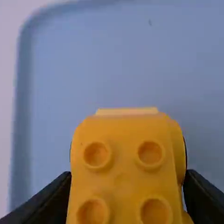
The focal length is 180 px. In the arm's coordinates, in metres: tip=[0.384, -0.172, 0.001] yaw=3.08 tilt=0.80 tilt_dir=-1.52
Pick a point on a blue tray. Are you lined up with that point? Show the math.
Blue tray: pixel (97, 55)
Where the gripper would land if lowered straight down: (131, 181)
Offset right in the picture ≈ -0.034 m
Offset up in the picture ≈ 0.106 m
Picture right, in the arm's axes = (cos(yaw), sin(yaw)) = (cos(3.08), sin(3.08)) = (-0.998, 0.062)
Picture up, in the arm's axes = (-sin(yaw), cos(yaw)) = (-0.062, -0.998)
Move = offset right × picture right + offset up × picture up = -0.034 × (-0.998, 0.062) + 0.106 × (-0.062, -0.998) = (0.027, -0.108) m
New position = tip + move = (0.384, -0.172) + (0.027, -0.108) = (0.411, -0.280) m
Length of the move = √(0.027² + (-0.108)²) = 0.111 m
Lined up (within 0.02 m)? 0.111 ≥ 0.02, so no
